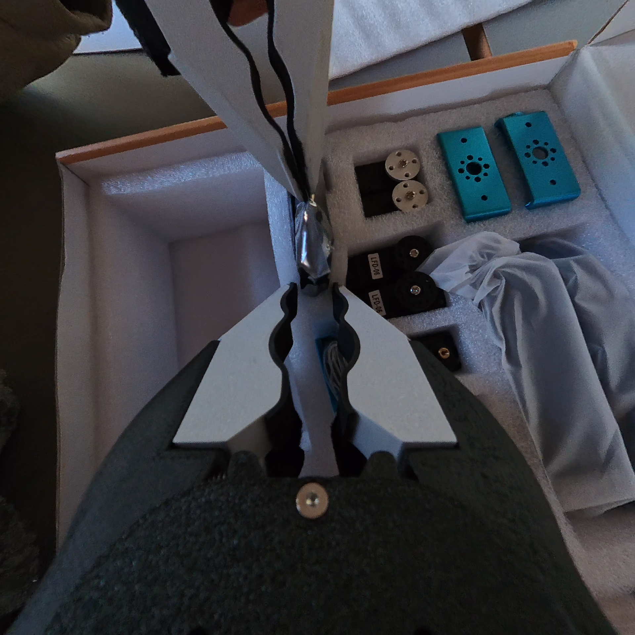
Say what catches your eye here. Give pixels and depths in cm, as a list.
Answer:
- crumpled translucent bag (549,326): 12.4 cm

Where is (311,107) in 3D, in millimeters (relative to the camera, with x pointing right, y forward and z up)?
(-2, 98, 78)

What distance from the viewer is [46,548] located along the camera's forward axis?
181 millimetres

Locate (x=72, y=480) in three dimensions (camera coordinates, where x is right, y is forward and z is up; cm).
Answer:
(-10.6, 11.5, -7.0)

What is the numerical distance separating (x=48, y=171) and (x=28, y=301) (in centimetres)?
12.7

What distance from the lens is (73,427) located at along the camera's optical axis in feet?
0.40

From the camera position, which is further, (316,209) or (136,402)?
(136,402)

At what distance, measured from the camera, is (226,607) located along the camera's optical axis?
3.8 cm

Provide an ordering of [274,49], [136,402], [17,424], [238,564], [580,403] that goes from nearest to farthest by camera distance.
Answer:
[238,564] → [274,49] → [580,403] → [136,402] → [17,424]

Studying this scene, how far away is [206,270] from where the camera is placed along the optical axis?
0.695 feet

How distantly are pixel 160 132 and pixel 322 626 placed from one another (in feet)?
0.64

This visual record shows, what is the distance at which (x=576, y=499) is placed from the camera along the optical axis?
0.368 feet

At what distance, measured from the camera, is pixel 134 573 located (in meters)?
0.04

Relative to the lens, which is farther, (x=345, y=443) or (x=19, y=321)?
(x=19, y=321)

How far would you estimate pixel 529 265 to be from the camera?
127 millimetres

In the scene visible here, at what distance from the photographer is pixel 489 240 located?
5.26 inches

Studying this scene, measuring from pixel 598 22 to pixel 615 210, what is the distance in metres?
0.27

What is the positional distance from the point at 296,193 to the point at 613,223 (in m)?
0.16
